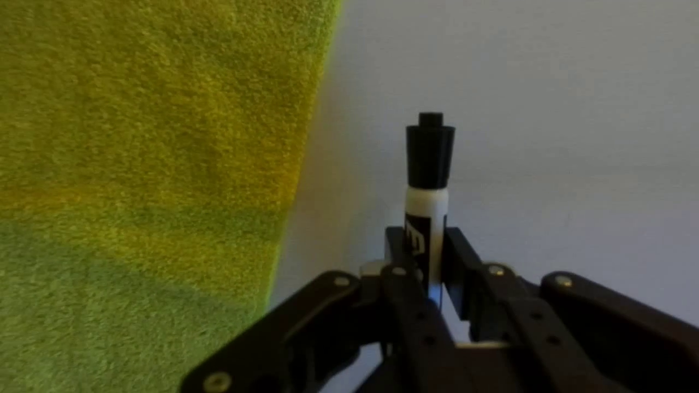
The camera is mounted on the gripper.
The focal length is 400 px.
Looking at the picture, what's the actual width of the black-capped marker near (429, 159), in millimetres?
Approximately 16 millimetres.
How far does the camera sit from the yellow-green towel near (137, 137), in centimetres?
Approximately 17.4 centimetres.
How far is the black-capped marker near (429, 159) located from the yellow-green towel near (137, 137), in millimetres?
Approximately 125 millimetres.
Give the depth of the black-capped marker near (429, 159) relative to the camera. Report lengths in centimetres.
Approximately 14.3 centimetres.
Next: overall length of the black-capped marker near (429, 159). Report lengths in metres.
Approximately 0.061 metres.
